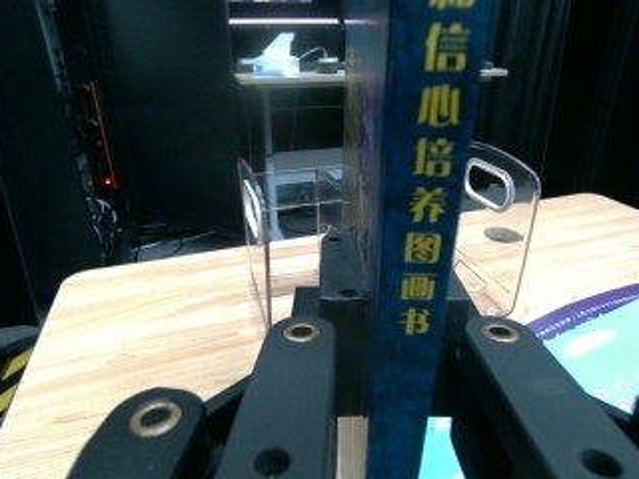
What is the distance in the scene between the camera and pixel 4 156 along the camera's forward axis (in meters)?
1.251

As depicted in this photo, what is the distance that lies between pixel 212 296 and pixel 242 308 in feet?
0.140

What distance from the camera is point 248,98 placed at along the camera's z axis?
183.1 centimetres

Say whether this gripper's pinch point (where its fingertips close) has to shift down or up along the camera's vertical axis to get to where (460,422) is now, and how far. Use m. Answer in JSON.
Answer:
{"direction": "down", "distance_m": 0.025}

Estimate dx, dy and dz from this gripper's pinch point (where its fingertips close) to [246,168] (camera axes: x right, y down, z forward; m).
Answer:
(-0.075, -0.068, 0.259)

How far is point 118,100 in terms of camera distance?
1785mm

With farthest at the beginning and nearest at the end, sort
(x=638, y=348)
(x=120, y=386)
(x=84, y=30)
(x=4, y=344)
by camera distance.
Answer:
(x=84, y=30) > (x=4, y=344) > (x=120, y=386) > (x=638, y=348)

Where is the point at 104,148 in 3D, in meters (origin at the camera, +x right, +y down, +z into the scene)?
(-0.881, -0.373, 1.803)

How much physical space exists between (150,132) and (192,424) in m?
1.916

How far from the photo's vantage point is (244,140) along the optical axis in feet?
6.198

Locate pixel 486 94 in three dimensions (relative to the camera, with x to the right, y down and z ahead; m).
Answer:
(0.909, -0.789, 2.329)

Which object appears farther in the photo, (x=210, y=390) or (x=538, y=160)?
(x=538, y=160)

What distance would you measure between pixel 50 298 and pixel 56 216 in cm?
29.7

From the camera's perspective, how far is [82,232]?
1422mm

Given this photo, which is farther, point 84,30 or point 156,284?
point 84,30

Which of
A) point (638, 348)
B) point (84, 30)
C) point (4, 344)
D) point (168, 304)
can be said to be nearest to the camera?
point (638, 348)

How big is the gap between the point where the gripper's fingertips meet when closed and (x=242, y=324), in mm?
331

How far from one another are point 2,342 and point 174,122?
3.095 ft

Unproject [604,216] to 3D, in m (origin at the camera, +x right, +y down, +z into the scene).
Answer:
(0.427, -0.034, 0.633)

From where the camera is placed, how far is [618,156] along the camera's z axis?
1427 mm

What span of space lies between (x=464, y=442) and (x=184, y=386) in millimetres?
320

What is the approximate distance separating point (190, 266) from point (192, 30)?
127.7 centimetres

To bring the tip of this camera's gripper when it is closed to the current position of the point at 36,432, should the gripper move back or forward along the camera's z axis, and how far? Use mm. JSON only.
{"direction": "forward", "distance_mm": 203}

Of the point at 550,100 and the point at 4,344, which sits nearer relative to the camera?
the point at 4,344

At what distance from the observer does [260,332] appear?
41.2cm

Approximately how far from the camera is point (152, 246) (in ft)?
6.477

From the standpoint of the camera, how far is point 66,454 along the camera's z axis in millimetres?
299
